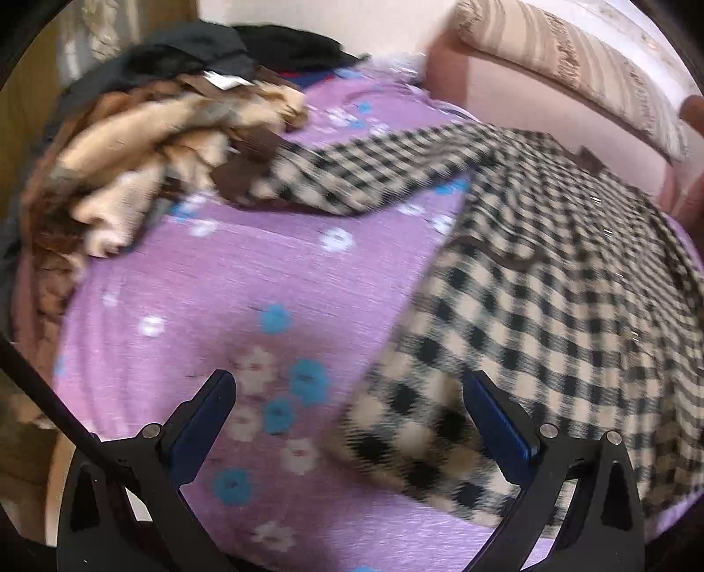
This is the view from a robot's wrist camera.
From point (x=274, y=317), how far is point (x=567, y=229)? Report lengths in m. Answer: 0.311 m
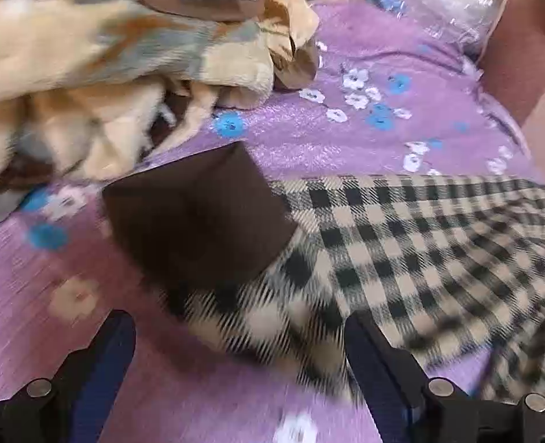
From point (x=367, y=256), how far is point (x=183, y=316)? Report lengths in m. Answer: 0.127 m
